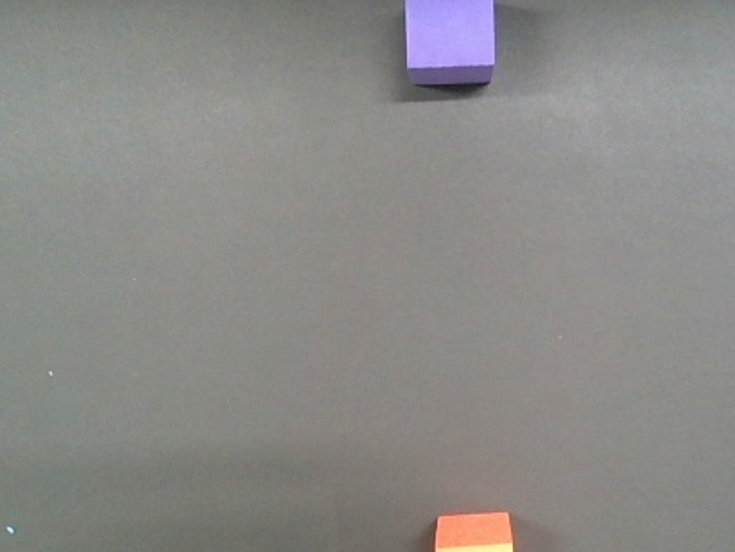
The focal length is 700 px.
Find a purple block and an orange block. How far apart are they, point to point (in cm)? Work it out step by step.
Purple block: at (449, 8), depth ≈ 47.7 cm
Orange block: at (472, 542), depth ≈ 54.2 cm
Difference in the image plane ≈ 38.8 cm
Depth difference = 54.2 - 47.7 = 6.5 cm
Straight-line distance = √(difference in the image plane² + depth difference²) = √(38.8² + 6.5²) = 39.3 cm
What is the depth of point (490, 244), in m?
0.554
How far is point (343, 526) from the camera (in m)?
0.598
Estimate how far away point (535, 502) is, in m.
0.588
